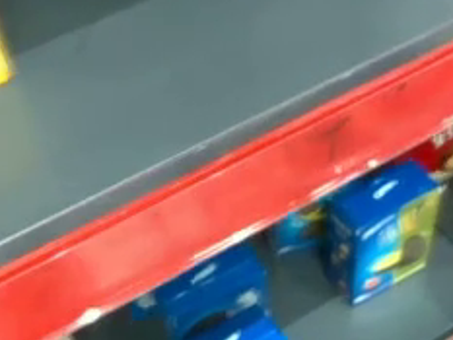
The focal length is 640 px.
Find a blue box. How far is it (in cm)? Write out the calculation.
Location: (385, 210)
Endpoints: (322, 262), (438, 198)
Apparent span = √((438 - 322)² + (262 - 198)²) = 132 px
Physical span ≈ 13.3 cm
Depth = focal length × physical span / apparent span = 640 × 13.3 / 132 = 64.5 cm
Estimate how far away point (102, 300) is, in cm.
28.0
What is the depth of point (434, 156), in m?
0.703
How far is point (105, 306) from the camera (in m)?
0.281
